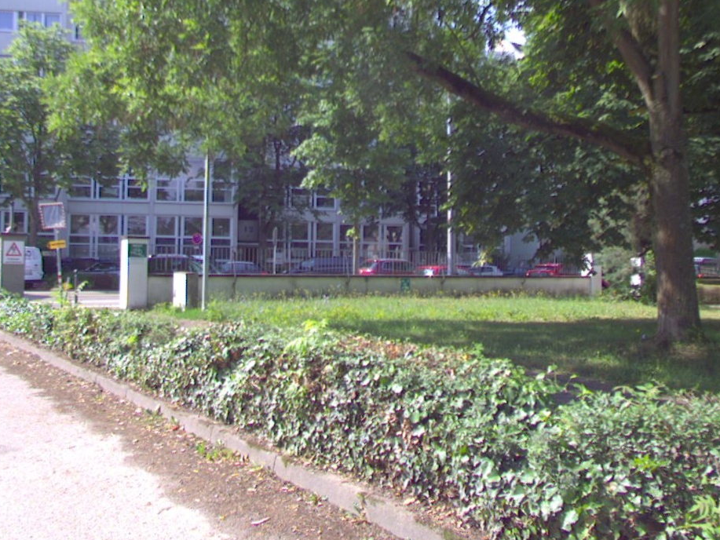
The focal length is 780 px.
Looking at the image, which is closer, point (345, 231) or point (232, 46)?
point (232, 46)

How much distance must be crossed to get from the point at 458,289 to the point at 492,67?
1500cm

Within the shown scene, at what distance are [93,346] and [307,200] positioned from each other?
4647cm

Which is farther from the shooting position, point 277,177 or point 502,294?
point 277,177

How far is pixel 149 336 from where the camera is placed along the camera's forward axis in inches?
320

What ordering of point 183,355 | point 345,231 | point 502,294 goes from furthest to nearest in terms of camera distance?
point 345,231 > point 502,294 > point 183,355

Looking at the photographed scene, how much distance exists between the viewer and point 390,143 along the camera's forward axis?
50.6 ft

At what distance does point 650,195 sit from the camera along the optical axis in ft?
46.2

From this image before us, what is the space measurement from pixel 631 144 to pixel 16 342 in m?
10.5

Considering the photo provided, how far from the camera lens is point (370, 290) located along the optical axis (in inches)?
924

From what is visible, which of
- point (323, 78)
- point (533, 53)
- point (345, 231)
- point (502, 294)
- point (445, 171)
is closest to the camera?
point (533, 53)

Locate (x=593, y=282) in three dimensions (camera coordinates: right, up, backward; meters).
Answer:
(8.64, -0.45, -29.69)

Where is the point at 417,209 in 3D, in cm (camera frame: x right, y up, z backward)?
(394, 413, -5503)

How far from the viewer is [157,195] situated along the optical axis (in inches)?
1966

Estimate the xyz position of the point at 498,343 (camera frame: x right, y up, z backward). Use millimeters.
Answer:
(1882, -970, -10944)

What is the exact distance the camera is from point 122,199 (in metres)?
49.6

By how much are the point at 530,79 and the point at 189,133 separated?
20.2 feet

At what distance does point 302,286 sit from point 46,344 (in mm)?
11349

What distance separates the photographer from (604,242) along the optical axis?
13628 mm

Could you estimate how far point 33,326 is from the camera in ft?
40.0

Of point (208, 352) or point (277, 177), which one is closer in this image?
point (208, 352)

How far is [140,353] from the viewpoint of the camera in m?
8.16

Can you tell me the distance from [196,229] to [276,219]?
7.97m
